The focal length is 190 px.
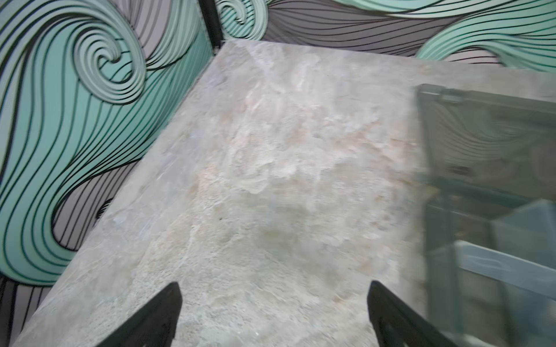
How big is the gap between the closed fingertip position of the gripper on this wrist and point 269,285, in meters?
0.129

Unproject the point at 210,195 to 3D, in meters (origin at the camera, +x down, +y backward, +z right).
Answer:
(0.022, -0.266, -0.087)

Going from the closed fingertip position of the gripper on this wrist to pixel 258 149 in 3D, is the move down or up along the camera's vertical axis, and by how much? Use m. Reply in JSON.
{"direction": "up", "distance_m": 0.092}

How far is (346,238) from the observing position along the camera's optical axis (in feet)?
0.750

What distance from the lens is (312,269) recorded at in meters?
0.215

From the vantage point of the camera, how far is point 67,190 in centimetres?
26.4

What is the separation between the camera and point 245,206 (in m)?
0.255

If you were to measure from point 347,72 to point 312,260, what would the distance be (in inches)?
13.06

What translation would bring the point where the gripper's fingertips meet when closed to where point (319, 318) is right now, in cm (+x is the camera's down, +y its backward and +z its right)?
(7.9, -9.9, 4.6)

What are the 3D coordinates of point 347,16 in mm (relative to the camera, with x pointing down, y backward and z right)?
(-304, -392, 148)

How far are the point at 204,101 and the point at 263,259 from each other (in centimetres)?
28.4

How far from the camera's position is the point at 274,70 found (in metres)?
0.392

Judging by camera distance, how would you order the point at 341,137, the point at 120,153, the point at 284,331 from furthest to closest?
the point at 120,153, the point at 341,137, the point at 284,331

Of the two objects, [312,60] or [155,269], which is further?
[312,60]

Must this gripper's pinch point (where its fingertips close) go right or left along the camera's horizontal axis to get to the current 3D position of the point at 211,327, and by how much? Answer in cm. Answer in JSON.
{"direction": "left", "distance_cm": 6.2}

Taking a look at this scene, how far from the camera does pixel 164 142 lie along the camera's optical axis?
0.317 metres

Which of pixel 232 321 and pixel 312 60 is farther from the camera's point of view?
pixel 312 60

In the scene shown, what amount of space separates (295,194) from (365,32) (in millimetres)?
369

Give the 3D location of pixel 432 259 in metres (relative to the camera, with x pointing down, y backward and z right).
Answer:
(0.082, -0.210, 0.171)

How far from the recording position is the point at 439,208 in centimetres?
23.4

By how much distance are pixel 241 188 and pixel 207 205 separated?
48 mm

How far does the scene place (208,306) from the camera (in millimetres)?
204

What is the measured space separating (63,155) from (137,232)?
0.448ft

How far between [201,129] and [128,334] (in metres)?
0.299

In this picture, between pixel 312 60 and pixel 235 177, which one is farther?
pixel 312 60

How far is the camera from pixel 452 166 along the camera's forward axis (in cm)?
24.1

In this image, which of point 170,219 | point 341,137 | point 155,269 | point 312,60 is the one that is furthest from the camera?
point 312,60
